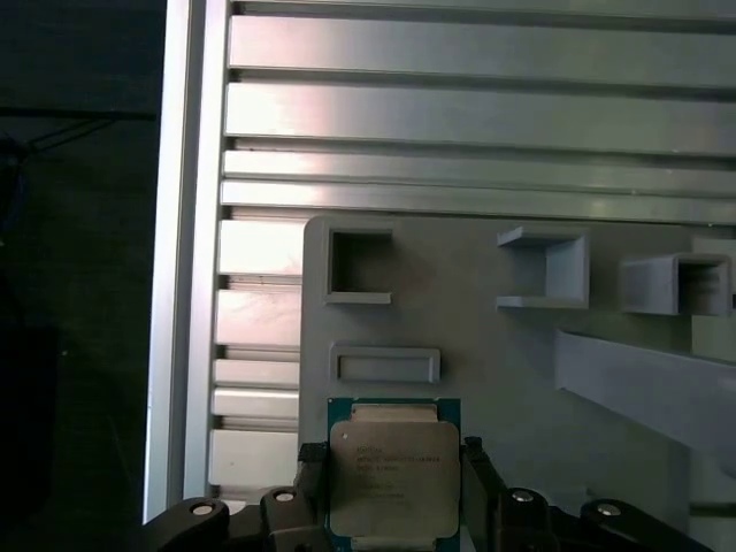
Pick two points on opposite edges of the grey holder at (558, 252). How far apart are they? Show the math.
Physical span ≈ 3.8 cm
Opposite edges: (543, 227), (543, 307)
Span in the image = 307 − 227 = 80 px
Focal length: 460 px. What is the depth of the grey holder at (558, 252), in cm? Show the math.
Depth = focal length × physical span / span in the image = 460 × 3.8 / 80 = 21.9 cm
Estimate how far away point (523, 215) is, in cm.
26.1
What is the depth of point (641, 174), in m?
0.26
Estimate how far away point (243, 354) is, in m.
0.26
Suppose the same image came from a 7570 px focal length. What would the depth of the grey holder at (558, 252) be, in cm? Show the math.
Depth = focal length × physical span / span in the image = 7570 × 3.8 / 80 = 359.6 cm
